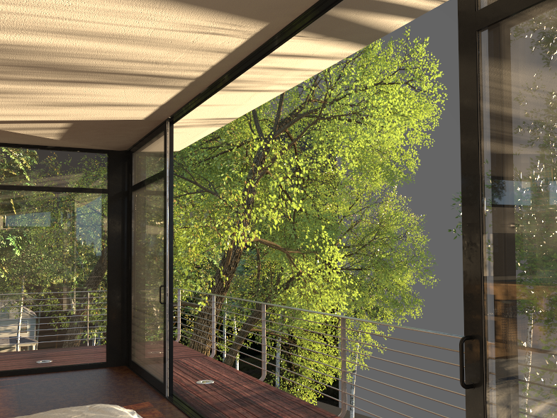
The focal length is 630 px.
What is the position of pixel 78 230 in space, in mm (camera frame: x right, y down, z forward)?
(-2238, 246, 7253)

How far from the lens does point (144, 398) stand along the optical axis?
563 cm

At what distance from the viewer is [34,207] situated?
23.3 ft

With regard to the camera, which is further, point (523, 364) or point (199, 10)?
point (199, 10)

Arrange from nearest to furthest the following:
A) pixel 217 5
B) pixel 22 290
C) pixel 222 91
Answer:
1. pixel 217 5
2. pixel 222 91
3. pixel 22 290

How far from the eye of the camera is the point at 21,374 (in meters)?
6.91

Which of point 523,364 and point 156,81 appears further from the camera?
point 156,81

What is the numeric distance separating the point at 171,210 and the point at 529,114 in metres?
4.41

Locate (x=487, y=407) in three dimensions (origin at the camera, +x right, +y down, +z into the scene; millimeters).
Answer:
(654, 623, 1901)

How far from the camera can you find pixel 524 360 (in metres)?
1.77

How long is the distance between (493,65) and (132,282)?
19.1 feet

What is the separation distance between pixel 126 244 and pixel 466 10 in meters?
6.00

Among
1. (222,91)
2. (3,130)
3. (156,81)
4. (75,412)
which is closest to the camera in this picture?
(75,412)

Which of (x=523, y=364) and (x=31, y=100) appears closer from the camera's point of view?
(x=523, y=364)

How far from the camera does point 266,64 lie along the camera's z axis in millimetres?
4192

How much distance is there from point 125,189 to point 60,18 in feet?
15.5

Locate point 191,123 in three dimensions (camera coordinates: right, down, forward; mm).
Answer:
(-844, -836, 6267)

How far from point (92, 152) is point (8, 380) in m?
2.59

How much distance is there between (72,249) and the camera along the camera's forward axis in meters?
7.21

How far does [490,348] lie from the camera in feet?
6.23

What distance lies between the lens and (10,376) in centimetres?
685

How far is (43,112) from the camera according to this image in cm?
479

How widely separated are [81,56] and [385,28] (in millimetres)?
1734
